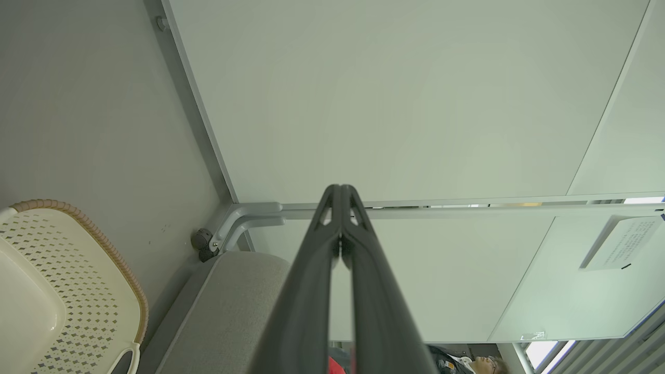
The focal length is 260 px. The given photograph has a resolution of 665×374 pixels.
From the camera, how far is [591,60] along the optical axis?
60.1 cm

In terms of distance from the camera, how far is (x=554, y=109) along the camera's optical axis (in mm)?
675

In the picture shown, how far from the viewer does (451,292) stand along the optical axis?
45.18 inches

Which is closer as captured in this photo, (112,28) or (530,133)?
(112,28)

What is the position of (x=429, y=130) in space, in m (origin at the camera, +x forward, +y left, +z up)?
(0.733, -0.278, 0.140)

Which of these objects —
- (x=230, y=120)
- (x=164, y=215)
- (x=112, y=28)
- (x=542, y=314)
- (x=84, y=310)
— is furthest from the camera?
(x=542, y=314)

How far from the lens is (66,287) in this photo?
393 mm

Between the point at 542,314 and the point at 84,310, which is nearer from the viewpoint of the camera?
the point at 84,310

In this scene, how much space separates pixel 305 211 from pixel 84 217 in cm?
65.2

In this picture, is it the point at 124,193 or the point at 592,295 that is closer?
the point at 124,193

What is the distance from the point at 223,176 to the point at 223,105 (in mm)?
322

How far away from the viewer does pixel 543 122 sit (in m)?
0.70

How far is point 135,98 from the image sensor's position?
1.915ft

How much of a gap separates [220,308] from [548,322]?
5.197 feet

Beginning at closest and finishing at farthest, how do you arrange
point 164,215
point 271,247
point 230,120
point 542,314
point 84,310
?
point 84,310 < point 164,215 < point 230,120 < point 271,247 < point 542,314

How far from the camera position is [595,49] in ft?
1.93

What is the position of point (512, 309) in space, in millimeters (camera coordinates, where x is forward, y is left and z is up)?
(1199, -869, -640)

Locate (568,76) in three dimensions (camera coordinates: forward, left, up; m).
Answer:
(0.626, -0.602, 0.263)

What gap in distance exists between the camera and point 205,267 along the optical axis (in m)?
0.71

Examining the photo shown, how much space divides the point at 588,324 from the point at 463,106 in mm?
1502

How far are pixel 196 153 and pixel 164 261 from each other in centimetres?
33.7

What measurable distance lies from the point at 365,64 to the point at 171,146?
574 mm

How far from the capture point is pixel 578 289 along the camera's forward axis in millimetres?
1093
